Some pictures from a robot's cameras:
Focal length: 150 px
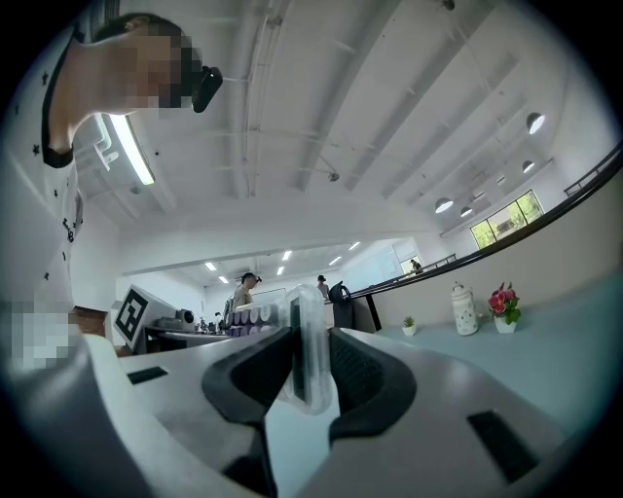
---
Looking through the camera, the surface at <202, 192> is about 2.26 m away.
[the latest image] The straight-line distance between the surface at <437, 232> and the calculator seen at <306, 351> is 6.75 m.
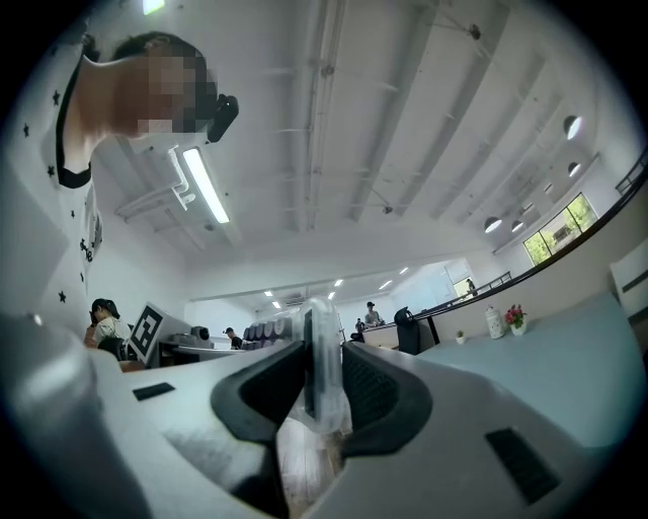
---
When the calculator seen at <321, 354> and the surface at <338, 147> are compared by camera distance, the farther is the surface at <338, 147>.
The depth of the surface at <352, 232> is 3.46 m.
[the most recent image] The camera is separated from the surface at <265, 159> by 1.86 m.
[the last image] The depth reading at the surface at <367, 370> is 0.07 m.
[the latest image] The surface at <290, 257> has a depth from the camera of 3.03 m.
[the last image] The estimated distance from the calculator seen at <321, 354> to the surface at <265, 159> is 2.50 m.
